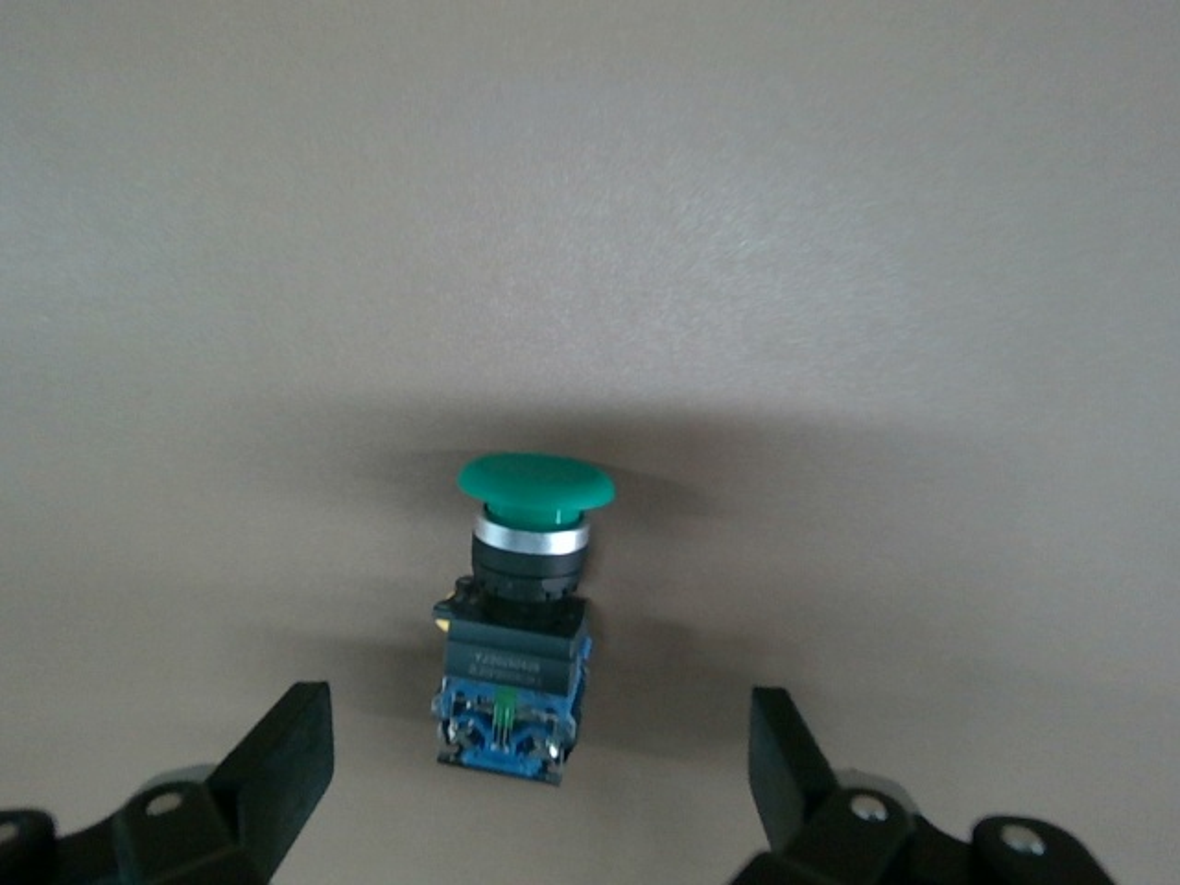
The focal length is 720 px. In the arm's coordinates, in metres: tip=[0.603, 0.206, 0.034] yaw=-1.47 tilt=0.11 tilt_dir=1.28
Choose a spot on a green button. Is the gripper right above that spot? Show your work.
Green button: at (520, 600)
Going straight down, the gripper lands at: (555, 682)
Offset right in the picture ≈ -0.010 m
Offset up in the picture ≈ 0.018 m
Picture right, in the arm's axes = (cos(yaw), sin(yaw)) = (cos(-1.47), sin(-1.47)) = (0.101, -0.995)
Picture up, in the arm's axes = (-sin(yaw), cos(yaw)) = (0.995, 0.101)
Move = offset right * picture right + offset up * picture up = -0.010 * (0.101, -0.995) + 0.018 * (0.995, 0.101) = (0.017, 0.012) m
Goal = tip + move = (0.603, 0.206) + (0.017, 0.012) = (0.620, 0.218) m
Distance to move = sqrt(0.017^2 + 0.012^2) = 0.021 m
Lined up (within 0.02 m)? 0.021 >= 0.02, so no
